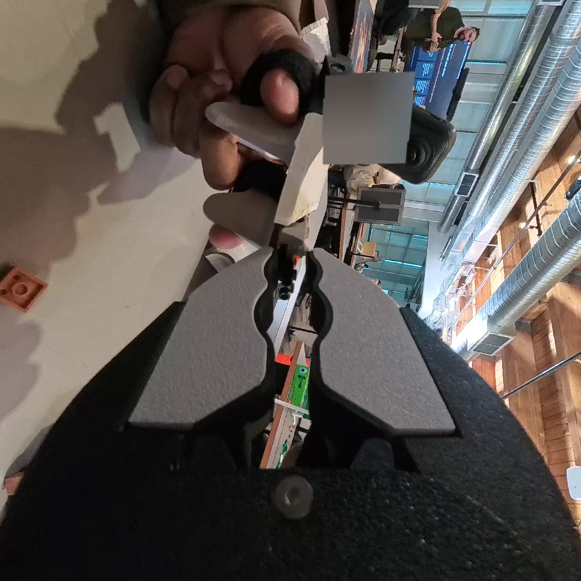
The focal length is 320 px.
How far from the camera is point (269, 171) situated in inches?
8.02

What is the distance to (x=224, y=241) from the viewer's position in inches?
7.18

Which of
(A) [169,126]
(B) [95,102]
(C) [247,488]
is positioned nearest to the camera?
(C) [247,488]

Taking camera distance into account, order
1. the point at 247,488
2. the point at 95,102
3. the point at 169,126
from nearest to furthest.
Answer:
the point at 247,488 < the point at 95,102 < the point at 169,126

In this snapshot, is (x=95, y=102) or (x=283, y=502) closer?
(x=283, y=502)

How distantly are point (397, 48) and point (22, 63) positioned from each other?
193.17 inches

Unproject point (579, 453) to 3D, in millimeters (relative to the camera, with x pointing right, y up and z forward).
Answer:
(2592, -1442, 2956)

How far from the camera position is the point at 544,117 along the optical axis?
4073 mm

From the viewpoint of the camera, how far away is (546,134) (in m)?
4.130

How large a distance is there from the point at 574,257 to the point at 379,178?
6.775 feet

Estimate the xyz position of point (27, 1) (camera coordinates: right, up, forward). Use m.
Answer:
(-0.110, 0.121, 0.128)

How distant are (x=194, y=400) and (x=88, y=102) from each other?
0.177m

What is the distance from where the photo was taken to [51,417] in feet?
0.625

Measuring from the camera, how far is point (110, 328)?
21.7 centimetres

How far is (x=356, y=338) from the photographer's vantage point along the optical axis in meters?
0.085

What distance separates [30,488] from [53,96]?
0.169 meters

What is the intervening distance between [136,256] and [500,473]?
0.229 metres

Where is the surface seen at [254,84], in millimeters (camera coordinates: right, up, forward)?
(-17, 101, 151)

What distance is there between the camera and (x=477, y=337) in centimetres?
443.4

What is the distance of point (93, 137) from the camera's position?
0.173m

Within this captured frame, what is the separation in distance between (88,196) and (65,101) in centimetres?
4.7

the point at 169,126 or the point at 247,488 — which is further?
the point at 169,126
